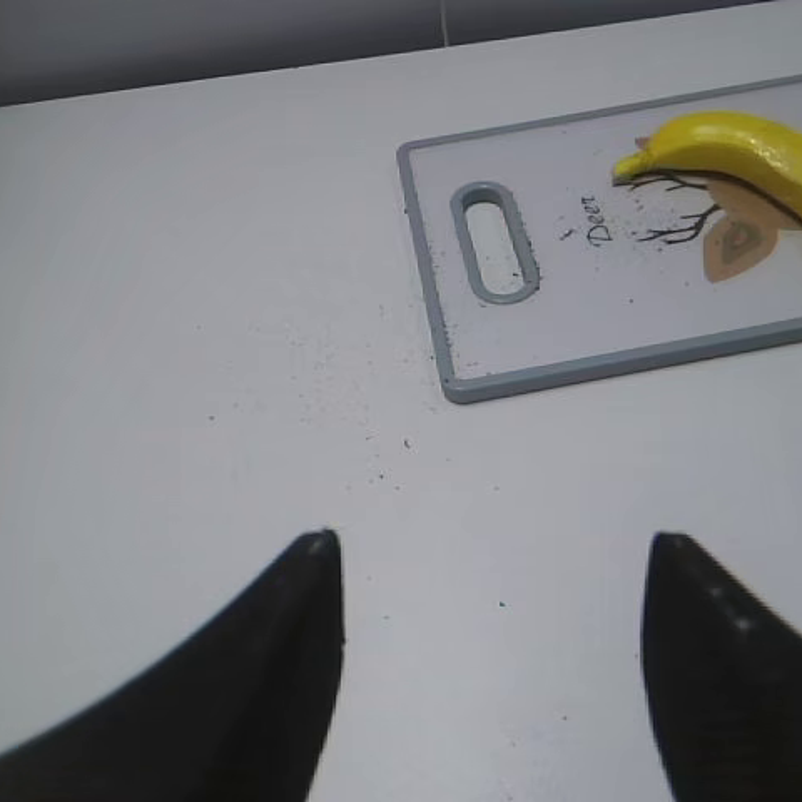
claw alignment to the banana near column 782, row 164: right 0.173 meters, up 0.019 meters
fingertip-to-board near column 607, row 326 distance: 0.341 meters
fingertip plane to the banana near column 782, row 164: 0.393 meters
